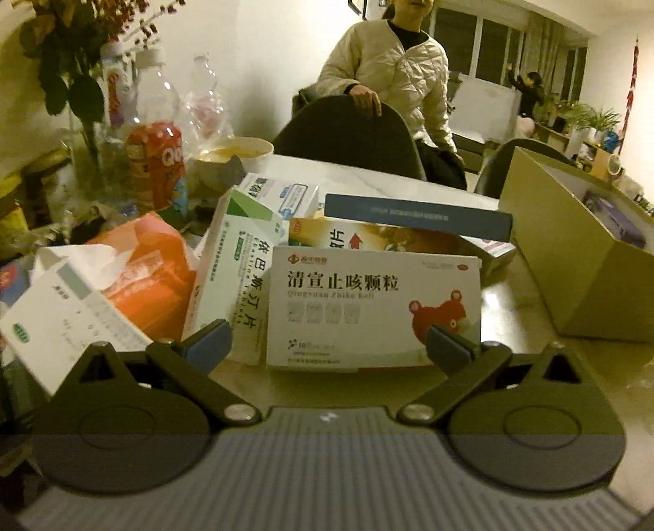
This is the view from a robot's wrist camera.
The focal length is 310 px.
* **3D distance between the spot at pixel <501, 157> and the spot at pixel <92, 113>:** 0.92 meters.
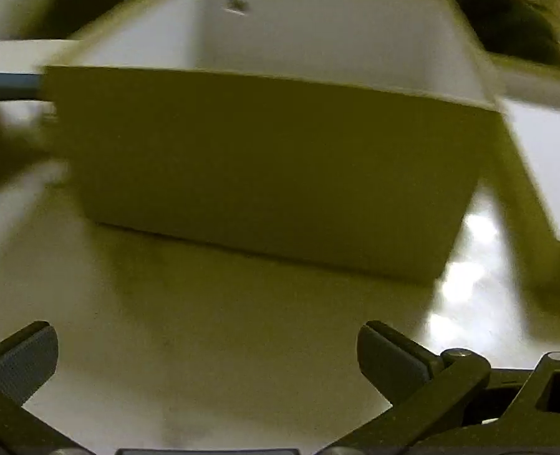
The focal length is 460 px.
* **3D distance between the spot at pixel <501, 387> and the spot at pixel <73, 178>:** 0.24 meters.
